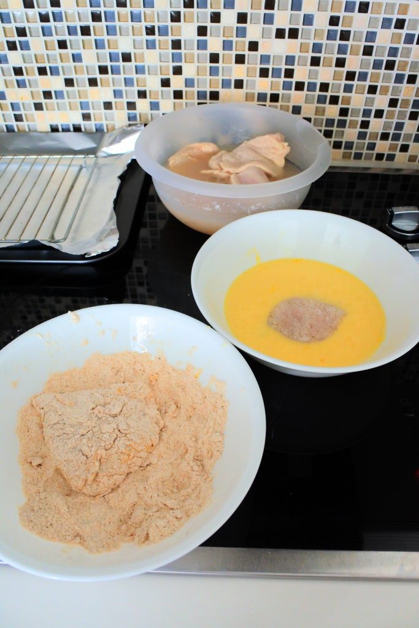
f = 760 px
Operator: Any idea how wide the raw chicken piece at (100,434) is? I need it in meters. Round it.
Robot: 0.11 m.
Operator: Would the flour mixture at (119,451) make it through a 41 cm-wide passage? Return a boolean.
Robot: True
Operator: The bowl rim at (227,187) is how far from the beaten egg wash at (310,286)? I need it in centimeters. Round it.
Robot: 15 cm.
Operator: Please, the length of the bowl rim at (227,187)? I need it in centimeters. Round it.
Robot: 22 cm.
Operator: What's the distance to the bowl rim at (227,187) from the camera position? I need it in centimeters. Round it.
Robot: 86 cm.
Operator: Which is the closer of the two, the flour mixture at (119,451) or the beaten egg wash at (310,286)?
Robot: The flour mixture.
